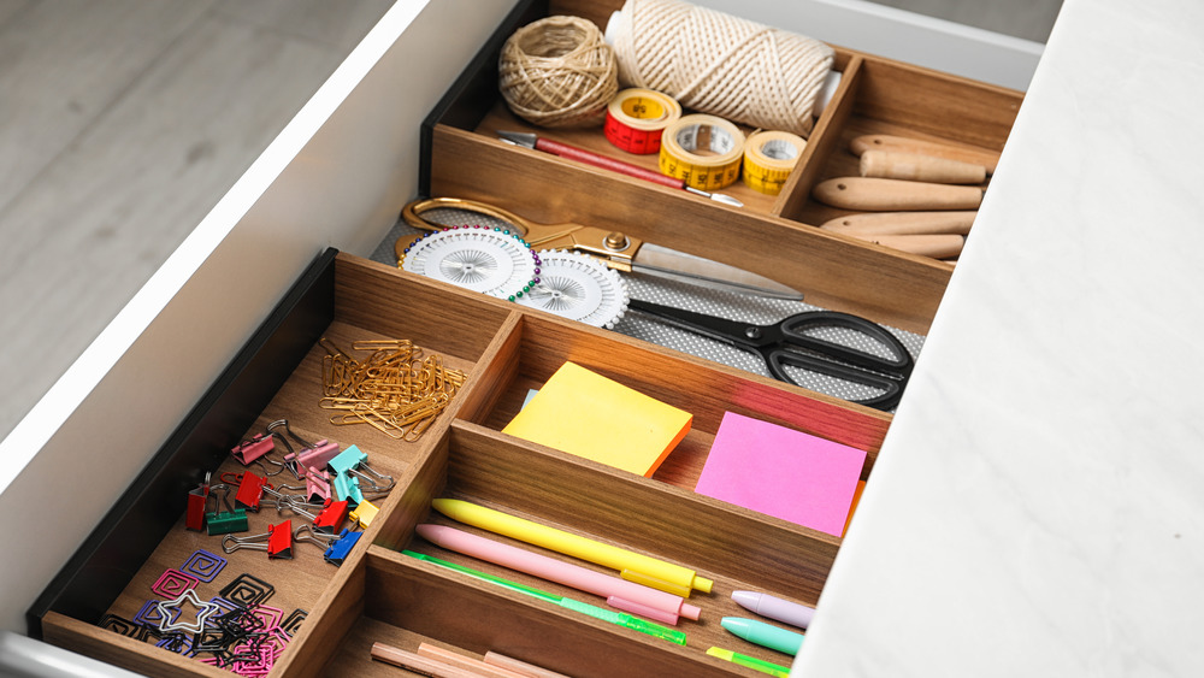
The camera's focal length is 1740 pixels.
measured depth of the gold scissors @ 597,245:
97.1 centimeters
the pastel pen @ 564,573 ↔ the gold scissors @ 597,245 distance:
23.7 centimeters
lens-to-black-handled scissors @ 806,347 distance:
92.5 centimeters
